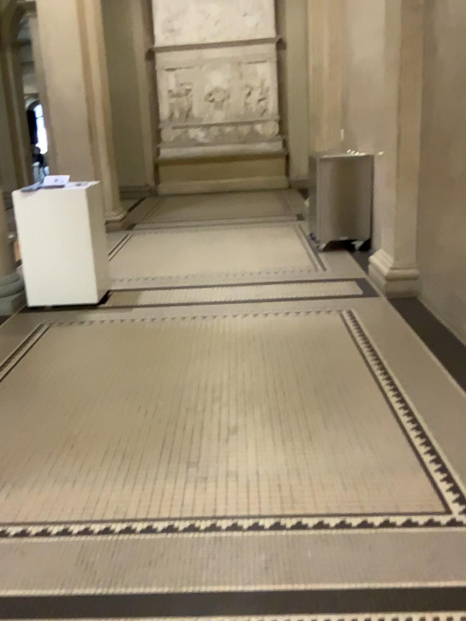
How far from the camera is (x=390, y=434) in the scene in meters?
3.24

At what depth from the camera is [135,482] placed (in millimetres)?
2889

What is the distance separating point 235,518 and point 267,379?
1439mm

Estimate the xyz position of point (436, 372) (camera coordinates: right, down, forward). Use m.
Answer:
(1.15, 0.35, 3.94)

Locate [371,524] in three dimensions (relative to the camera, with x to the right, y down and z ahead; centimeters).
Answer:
(51, 78, 253)

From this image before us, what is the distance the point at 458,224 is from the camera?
437 cm

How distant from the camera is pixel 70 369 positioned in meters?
4.26

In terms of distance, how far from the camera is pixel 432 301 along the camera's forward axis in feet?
16.4

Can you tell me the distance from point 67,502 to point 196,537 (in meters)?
0.60

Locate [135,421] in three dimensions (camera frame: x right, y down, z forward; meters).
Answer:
(-0.50, 0.57, 3.49)

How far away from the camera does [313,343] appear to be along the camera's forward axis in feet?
14.8

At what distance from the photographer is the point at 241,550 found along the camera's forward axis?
7.86 ft

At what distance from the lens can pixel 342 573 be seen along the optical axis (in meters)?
2.26

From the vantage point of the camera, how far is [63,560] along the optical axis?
7.82ft
